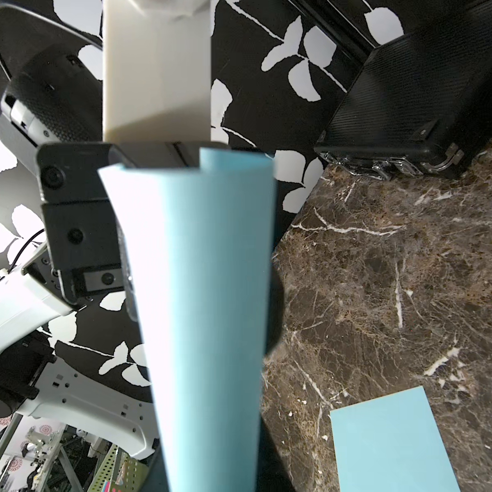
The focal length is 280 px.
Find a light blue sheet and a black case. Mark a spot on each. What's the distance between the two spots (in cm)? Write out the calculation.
Light blue sheet: pixel (390, 449), depth ≈ 27.7 cm
Black case: pixel (436, 87), depth ≈ 34.7 cm
Offset across the image ≈ 39.3 cm
Depth offset = 34.7 − 27.7 = 7.0 cm
Total distance = √(offset across the image² + depth offset²) = √(39.3² + 7.0²) = 39.9 cm
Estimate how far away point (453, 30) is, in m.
0.365
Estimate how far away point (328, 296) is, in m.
0.445
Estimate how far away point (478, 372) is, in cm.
24.4
